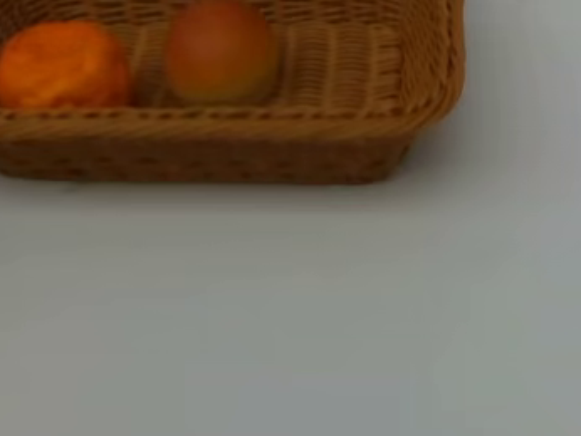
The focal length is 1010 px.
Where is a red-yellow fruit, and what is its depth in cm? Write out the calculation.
Pixel: (222, 52)
Endpoints: (165, 51), (277, 51)
Apparent span = 277 - 165 = 112 px
Actual span ≈ 6.3 cm
Depth = focal length × actual span / apparent span = 1010 × 6.3 / 112 = 56.8 cm
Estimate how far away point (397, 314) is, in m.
0.49
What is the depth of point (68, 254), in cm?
53.6
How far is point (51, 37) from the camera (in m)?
0.55
